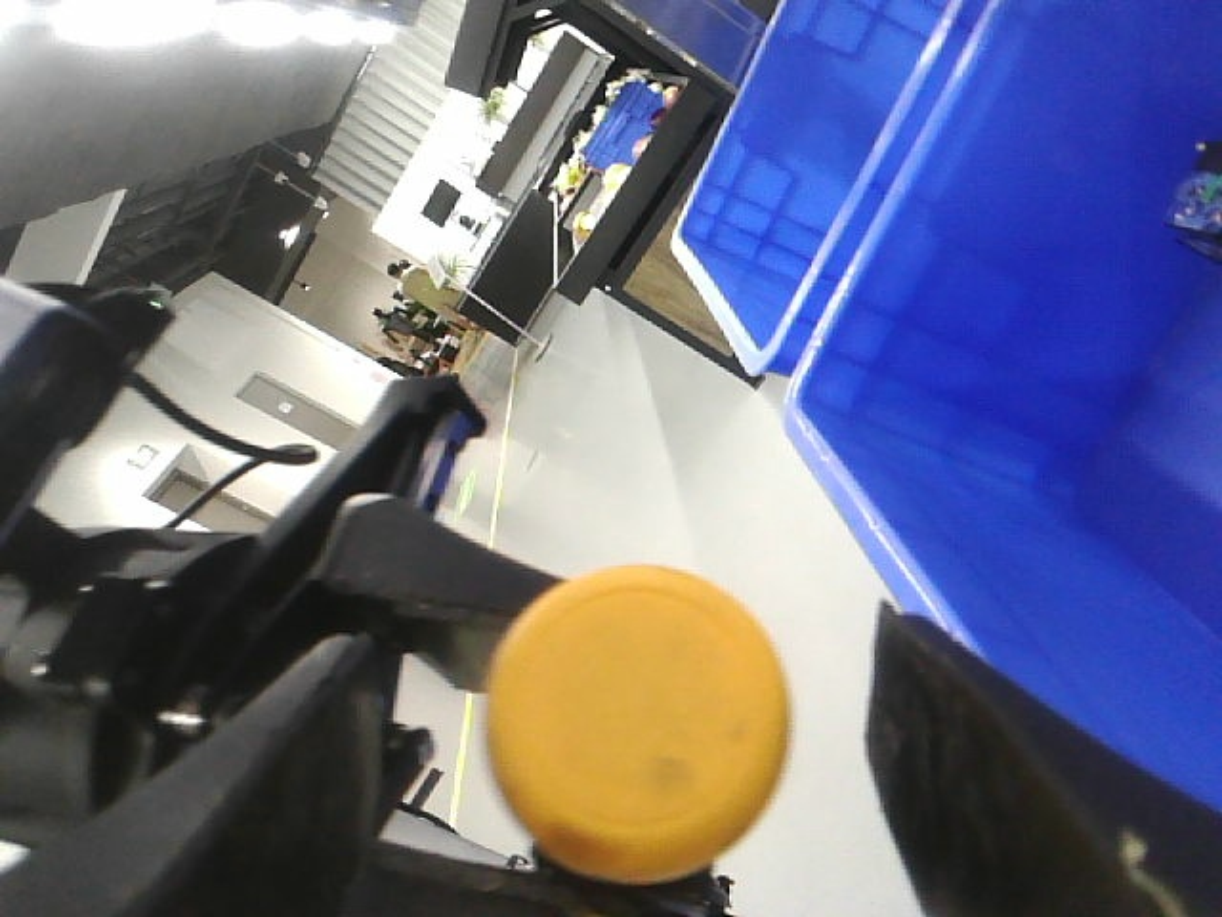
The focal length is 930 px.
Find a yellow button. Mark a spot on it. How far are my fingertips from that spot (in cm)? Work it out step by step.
Where the fingertips would meet: pixel (624, 692), depth ~ 11.7 cm
Yellow button: pixel (638, 707), depth ~ 11.6 cm
Forward = object depth - fingertip depth = 11.6 - 11.7 = -0.1 cm
Right of the fingertips ~ 0.2 cm
Down from the fingertips ~ 0.1 cm
Distance = sqrt(forward**2 + right**2 + down**2) = sqrt((-0.1)**2 + 0.2**2 + 0.1**2) = 0.2 cm
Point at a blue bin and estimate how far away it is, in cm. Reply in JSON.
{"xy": [1003, 411], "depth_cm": 47.0}
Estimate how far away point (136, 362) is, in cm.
17.7
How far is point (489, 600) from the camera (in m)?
0.174
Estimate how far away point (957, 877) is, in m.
0.094
